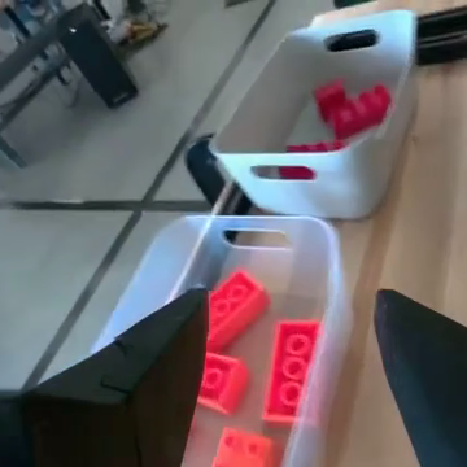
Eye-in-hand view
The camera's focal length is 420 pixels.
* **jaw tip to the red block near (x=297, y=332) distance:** 0.179 metres
